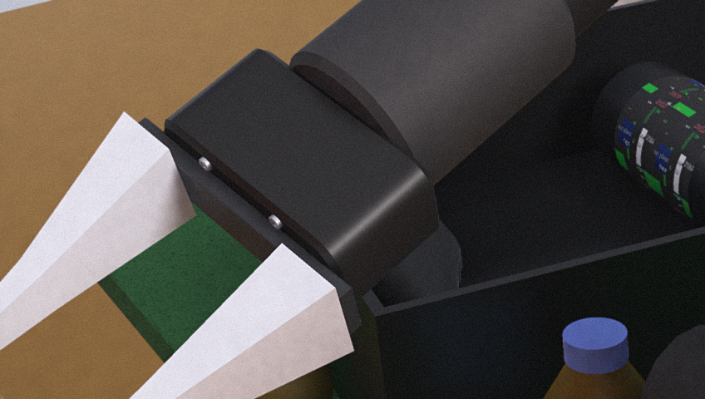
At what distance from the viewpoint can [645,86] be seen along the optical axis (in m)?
1.083

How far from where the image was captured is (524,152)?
1.181 metres

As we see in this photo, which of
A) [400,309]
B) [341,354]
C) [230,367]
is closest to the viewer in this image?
[230,367]

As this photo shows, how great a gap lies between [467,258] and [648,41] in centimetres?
26.8

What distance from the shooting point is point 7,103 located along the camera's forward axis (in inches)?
164.68

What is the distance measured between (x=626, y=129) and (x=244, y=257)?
30.5 cm

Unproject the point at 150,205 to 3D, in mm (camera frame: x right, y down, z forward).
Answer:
(-65, 2, 464)

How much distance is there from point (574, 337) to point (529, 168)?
52.0cm

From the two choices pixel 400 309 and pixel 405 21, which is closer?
pixel 405 21

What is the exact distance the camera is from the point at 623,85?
3.616 feet

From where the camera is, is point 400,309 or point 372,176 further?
point 400,309

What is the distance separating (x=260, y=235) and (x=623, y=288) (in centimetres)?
38.1

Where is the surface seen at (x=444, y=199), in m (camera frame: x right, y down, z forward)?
(0.073, 0.000, 1.147)

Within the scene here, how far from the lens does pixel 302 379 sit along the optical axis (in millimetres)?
841

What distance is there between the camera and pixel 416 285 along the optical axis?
2.959 feet

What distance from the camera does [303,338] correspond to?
42.5 cm

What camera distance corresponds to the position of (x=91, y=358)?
2720 millimetres

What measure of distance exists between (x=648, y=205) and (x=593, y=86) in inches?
5.29

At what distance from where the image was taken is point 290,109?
457mm

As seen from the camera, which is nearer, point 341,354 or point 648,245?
point 341,354

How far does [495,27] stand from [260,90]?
0.078m

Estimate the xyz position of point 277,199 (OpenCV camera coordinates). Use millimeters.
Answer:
(-23, 0, 437)

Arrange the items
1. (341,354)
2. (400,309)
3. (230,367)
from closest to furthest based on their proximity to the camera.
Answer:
(230,367) < (341,354) < (400,309)
